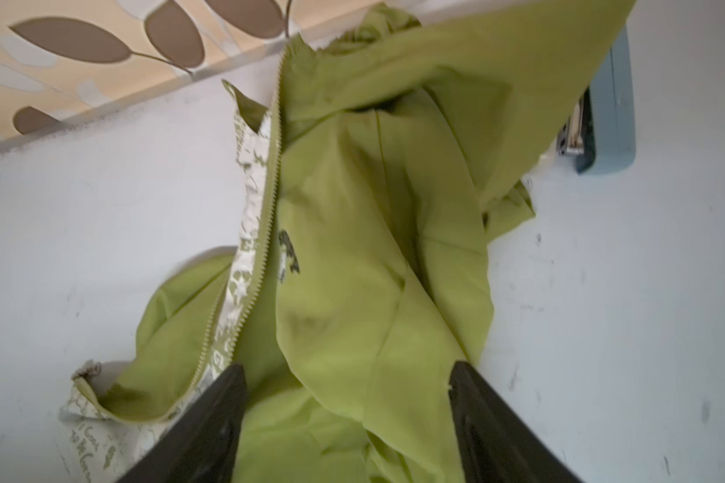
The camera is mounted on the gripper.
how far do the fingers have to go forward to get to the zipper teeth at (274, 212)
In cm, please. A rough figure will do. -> 17 cm in the pointing direction.
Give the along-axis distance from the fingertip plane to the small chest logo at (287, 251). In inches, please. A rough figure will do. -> Approx. 5 in.
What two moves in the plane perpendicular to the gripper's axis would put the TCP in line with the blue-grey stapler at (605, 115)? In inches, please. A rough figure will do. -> It's 8 in to the right and 2 in up.
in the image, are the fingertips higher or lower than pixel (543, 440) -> In the image, the fingertips appear higher than pixel (543, 440).
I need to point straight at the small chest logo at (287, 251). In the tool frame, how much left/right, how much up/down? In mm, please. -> To line the gripper up with the small chest logo at (287, 251) in its own frame, it should move 44 mm to the left and 41 mm down.
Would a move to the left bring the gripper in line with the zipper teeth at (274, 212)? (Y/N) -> Y
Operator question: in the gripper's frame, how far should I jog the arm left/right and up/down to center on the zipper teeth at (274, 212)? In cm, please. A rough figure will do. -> The sideways and vertical offset from the gripper's axis to the zipper teeth at (274, 212) is 6 cm to the left and 3 cm down.
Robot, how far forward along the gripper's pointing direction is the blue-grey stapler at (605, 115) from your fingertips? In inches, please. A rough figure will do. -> About 7 in.
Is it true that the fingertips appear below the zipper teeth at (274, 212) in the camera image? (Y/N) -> Y.
